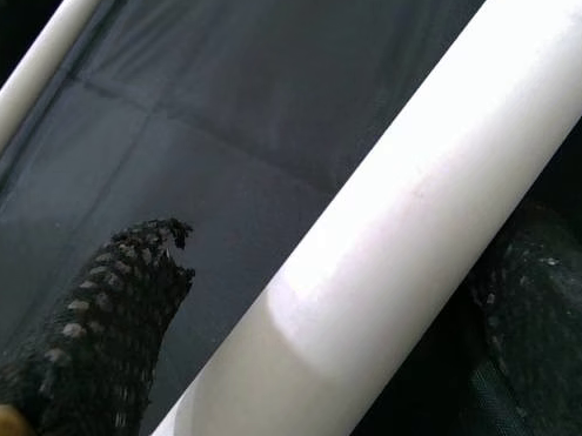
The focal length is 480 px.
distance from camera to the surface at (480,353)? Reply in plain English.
About 96 mm from the camera.

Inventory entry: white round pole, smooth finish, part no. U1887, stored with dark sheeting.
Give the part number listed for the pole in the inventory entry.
Part no. U1887

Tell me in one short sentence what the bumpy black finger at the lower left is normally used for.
It is normally used for gripping and holding objects.

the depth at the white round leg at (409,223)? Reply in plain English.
It's 83 mm away.

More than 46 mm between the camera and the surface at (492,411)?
Yes

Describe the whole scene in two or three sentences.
A thick, smooth white pole runs diagonally across the close-up view, and part of another pale pole shows in the upper left corner. Between them is a dark, slightly creased surface. A black, bumpy gripper finger with a ragged end reaches in from the lower left.

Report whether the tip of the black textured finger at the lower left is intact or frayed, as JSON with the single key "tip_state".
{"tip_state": "frayed"}

